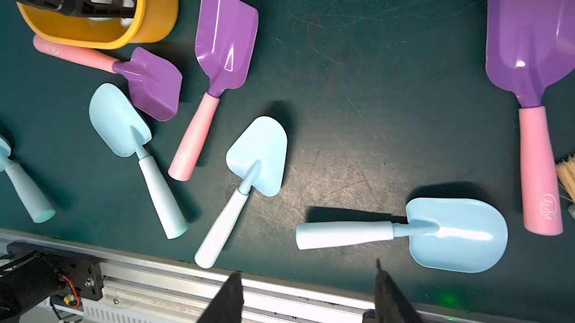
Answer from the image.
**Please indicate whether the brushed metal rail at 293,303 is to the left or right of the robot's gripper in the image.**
left

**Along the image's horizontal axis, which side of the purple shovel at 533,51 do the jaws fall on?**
left

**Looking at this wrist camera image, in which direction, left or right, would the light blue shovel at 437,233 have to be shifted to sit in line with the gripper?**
left

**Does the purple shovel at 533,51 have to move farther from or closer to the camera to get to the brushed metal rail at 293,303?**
farther

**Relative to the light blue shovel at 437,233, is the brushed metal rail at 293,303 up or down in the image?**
down

